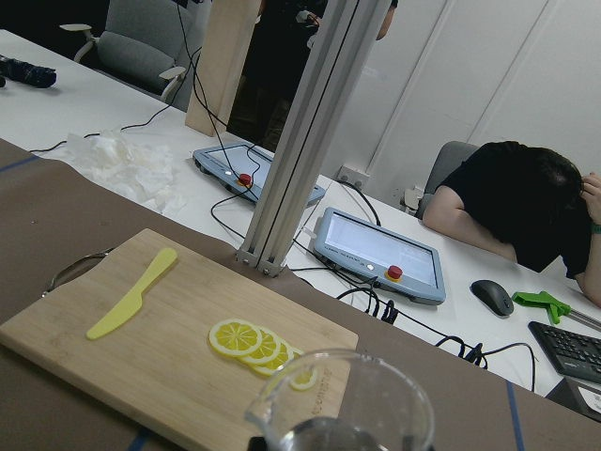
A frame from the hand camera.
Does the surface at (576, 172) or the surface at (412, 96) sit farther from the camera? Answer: the surface at (412, 96)
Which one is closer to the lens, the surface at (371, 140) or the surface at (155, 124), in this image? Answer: the surface at (155, 124)
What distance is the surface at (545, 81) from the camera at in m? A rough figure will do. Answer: 2.1 meters
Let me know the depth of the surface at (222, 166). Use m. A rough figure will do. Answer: 1.1 meters
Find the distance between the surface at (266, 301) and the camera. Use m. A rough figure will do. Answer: 0.6 meters
